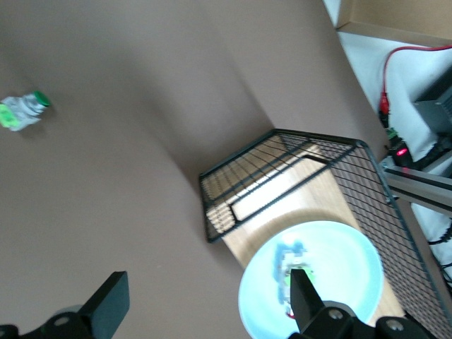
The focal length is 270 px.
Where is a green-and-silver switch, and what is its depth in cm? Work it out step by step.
Pixel: (21, 110)
Endpoints: (21, 96), (27, 125)
Size in pixels = √((27 - 21)² + (125 - 96)²) = 30 px
Real size ≈ 4.2 cm
Depth = focal length × real size / size in pixels = 270 × 4.2 / 30 = 37.8 cm
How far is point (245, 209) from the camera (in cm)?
31.7
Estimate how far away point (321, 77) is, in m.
0.460
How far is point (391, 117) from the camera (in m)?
0.497
